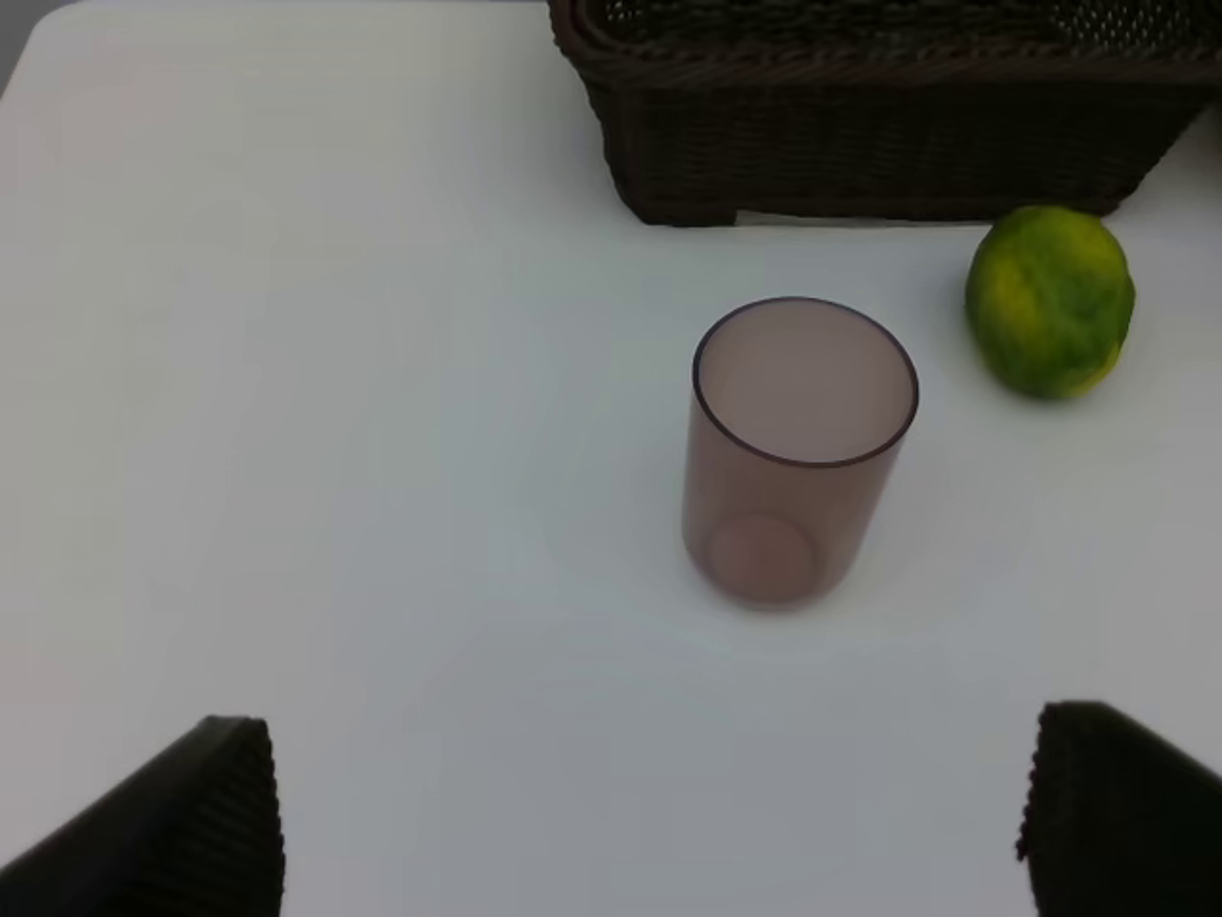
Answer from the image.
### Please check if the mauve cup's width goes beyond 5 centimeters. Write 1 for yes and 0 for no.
1

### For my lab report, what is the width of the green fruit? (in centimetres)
6.1

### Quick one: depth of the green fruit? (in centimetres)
43.0

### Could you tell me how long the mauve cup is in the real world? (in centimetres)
10.5

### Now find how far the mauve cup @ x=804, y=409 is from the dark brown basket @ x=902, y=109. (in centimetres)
16.3

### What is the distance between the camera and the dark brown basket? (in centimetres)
46.2

